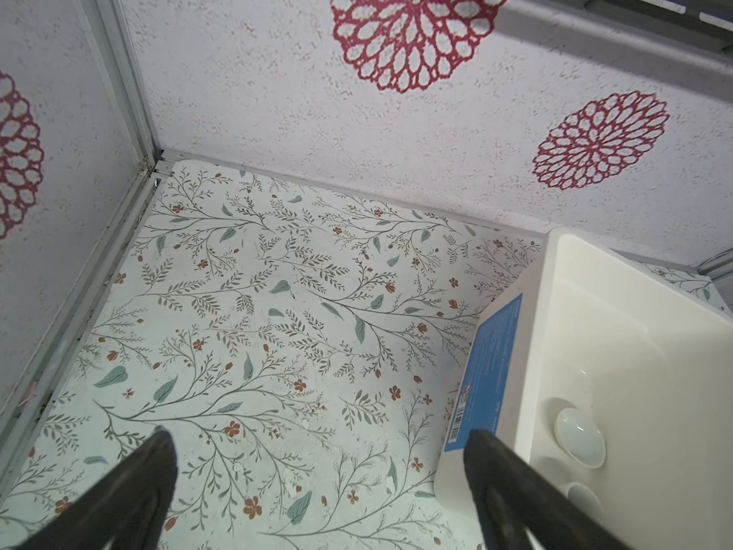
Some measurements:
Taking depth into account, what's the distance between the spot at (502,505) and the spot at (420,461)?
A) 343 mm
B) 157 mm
A
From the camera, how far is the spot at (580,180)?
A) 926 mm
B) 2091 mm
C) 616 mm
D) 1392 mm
C
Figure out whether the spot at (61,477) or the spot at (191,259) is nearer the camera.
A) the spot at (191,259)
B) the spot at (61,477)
B
